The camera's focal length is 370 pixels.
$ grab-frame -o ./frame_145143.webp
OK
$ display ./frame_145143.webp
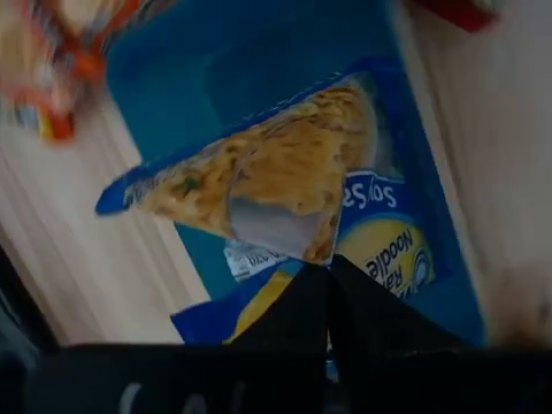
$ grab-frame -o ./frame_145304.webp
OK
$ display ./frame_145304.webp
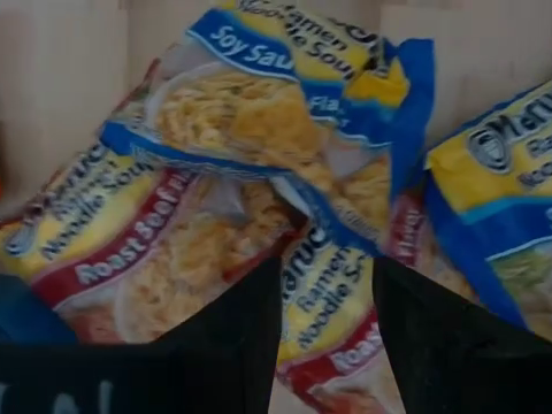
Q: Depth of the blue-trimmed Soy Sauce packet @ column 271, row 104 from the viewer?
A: Somewhere near 14.0 cm.
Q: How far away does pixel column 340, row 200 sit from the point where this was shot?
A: Its depth is about 14.2 cm.
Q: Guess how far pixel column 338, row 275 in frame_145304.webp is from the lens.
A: Estimated at 17.5 cm.
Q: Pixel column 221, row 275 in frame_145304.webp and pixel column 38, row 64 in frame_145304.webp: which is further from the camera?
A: It would be pixel column 38, row 64 in frame_145304.webp.
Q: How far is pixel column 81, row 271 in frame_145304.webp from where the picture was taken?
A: Looks like 18.1 cm.
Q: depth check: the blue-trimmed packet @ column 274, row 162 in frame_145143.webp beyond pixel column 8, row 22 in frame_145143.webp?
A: No
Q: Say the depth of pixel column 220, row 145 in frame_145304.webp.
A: The camera is 14.5 cm from pixel column 220, row 145 in frame_145304.webp.
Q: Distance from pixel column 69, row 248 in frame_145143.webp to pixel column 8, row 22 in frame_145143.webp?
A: Somewhere around 17.9 cm.
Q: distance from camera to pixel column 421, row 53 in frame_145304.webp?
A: I'd estimate 16.5 cm.
